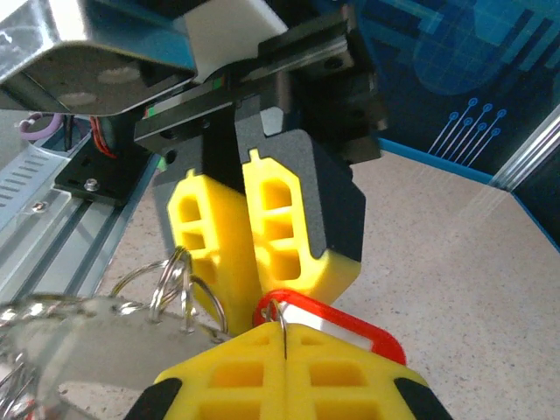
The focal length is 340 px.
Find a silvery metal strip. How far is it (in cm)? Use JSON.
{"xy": [543, 142], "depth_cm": 73.3}
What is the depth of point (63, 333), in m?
0.098
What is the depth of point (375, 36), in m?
0.630
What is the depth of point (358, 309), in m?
0.359
